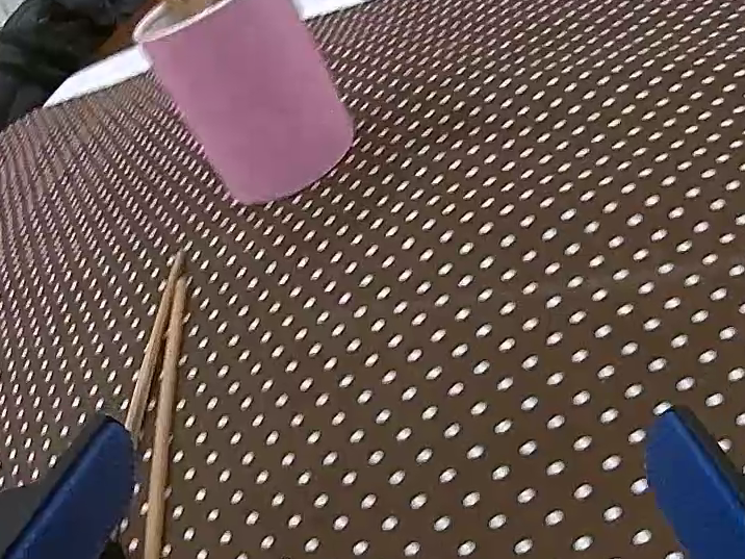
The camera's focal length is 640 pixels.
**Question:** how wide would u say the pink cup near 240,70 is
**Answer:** roughly 7.8 centimetres

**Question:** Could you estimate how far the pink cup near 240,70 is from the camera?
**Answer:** roughly 29.1 centimetres

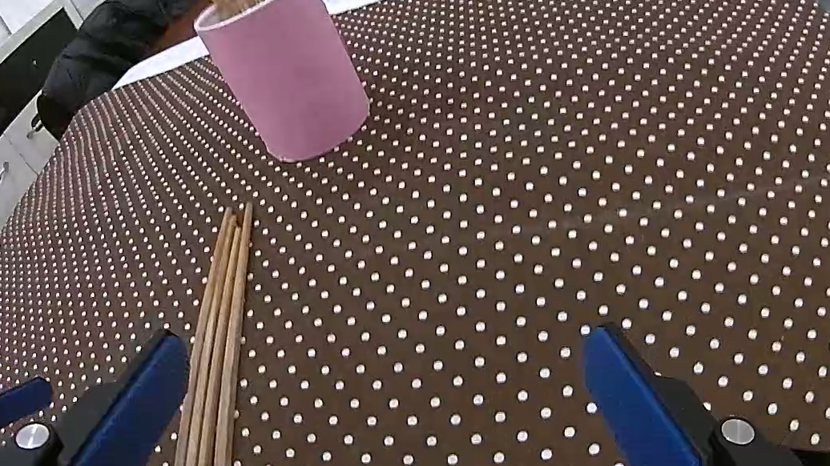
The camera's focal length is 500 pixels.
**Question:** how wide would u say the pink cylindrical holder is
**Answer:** roughly 7.7 centimetres

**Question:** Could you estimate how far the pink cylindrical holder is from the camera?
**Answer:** roughly 28.2 centimetres

